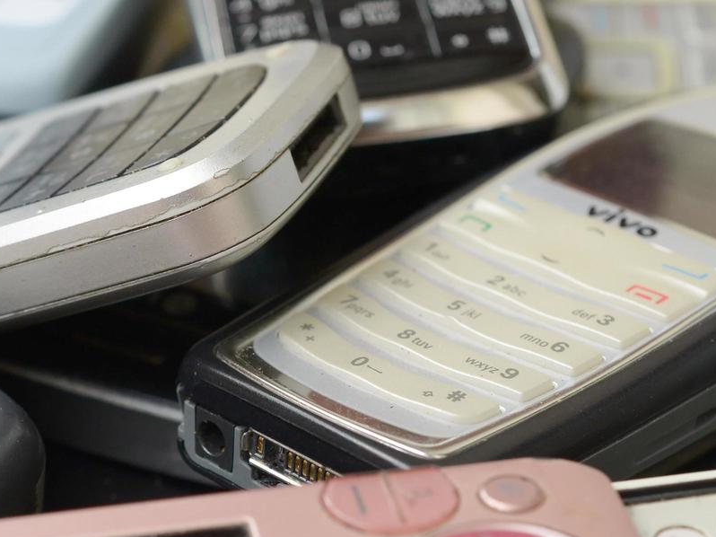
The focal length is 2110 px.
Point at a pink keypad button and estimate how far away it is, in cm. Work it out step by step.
Pixel: (392, 501)
Endpoints: (321, 501), (458, 500)
Apparent size = √((458 - 321)² + (501 - 500)²) = 137 px
Physical size ≈ 1.2 cm
Distance from the camera = focal length · physical size / apparent size = 2110 · 1.2 / 137 = 18.5 cm
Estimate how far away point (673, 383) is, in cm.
20.2
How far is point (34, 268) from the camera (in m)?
0.207
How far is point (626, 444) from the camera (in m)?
0.200
